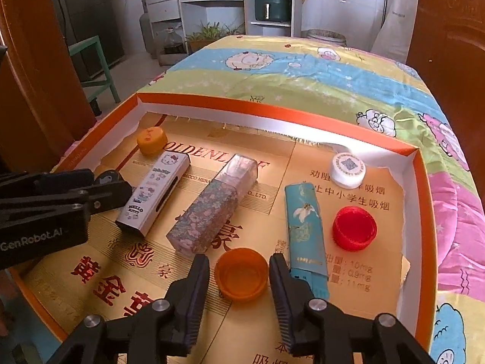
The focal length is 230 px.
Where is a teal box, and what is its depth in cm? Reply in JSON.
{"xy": [306, 231], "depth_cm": 13.8}
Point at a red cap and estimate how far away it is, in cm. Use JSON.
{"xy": [354, 228], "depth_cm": 14.1}
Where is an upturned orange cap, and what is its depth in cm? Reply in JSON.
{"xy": [242, 279], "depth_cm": 12.6}
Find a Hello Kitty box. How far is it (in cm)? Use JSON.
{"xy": [154, 197], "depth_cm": 16.1}
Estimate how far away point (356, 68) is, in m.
0.34
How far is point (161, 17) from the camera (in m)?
1.36
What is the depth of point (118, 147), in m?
0.22
